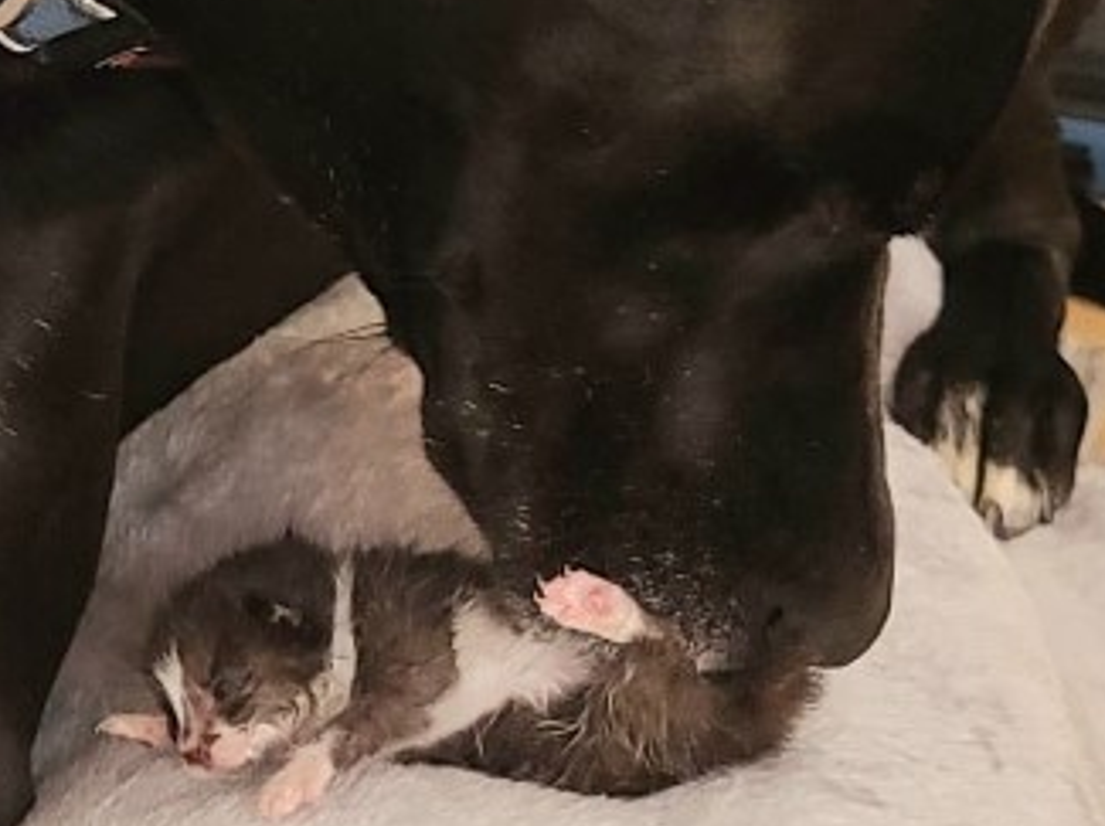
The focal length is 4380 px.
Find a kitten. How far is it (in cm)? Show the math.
Location: (440, 674)
Endpoints: (154, 647), (800, 708)
Apparent size = sqrt((800 - 154)^2 + (708 - 647)^2) = 649 px
Actual size ≈ 13.0 cm
Depth = focal length * actual size / apparent size = 4380 * 13.0 / 649 = 87.7 cm
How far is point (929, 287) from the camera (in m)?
1.15
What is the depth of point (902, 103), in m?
0.74
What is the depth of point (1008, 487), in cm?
108.2
